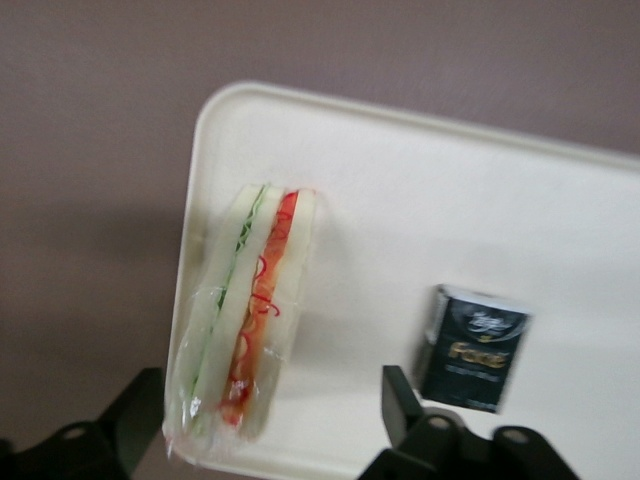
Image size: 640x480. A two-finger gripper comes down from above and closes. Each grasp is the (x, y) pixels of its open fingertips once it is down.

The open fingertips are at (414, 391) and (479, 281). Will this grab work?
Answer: Yes

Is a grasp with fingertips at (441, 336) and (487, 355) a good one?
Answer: No

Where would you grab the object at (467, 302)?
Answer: [[403, 330], [536, 328]]

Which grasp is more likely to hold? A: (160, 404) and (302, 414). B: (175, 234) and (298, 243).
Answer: A

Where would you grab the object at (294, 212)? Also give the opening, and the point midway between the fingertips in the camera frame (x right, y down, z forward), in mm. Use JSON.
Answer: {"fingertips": [[172, 333], [307, 340]], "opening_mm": 69, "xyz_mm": [-42, 47, 198]}

